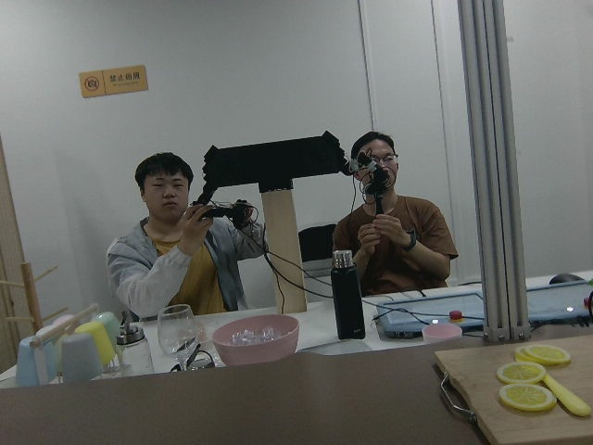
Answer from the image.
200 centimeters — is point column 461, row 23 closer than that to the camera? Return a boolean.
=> true
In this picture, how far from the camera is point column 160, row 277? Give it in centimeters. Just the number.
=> 134.7
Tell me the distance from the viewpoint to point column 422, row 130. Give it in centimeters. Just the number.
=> 257.5
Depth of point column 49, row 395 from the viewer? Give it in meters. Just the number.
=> 0.731
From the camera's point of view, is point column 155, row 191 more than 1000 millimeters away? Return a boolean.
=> true
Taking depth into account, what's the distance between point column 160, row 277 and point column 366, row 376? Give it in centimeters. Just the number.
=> 87.2
